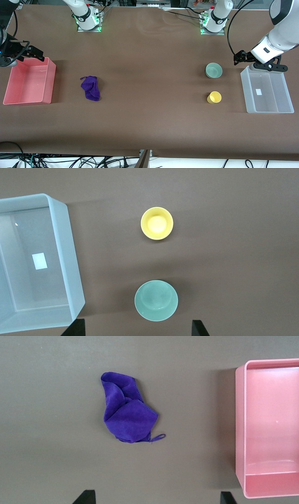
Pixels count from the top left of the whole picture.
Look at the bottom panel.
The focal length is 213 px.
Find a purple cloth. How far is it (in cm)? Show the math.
Position in the image: (126, 414)
Edges: (102, 375), (145, 441)
Size in pixels = sqrt((145 - 102)^2 + (441 - 375)^2) = 79 px
Real size ≈ 20.3 cm
Depth = focal length * real size / size in pixels = 213 * 20.3 / 79 = 54.7 cm
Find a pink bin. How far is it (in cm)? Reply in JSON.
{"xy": [239, 429], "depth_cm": 53.4}
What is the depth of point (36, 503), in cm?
61.2
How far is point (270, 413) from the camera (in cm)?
56.7
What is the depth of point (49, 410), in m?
0.562
